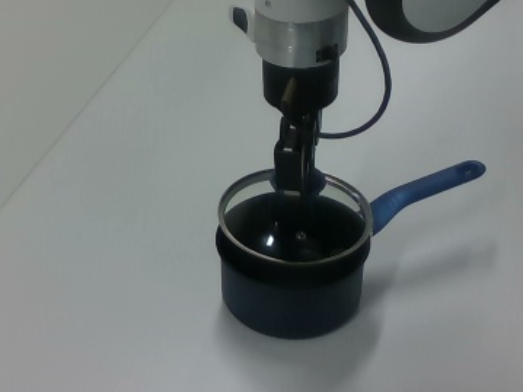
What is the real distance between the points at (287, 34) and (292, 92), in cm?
6.5
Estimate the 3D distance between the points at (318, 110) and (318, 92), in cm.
2.0
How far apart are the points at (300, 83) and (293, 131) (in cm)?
5.4
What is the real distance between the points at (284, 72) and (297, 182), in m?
0.112
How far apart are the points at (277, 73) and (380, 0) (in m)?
0.153
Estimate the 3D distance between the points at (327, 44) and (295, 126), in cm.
9.3
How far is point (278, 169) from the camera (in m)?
0.866
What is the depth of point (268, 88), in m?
0.857
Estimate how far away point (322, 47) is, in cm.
80.5
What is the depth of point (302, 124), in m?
0.861
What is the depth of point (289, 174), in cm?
86.7
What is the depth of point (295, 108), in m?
0.850
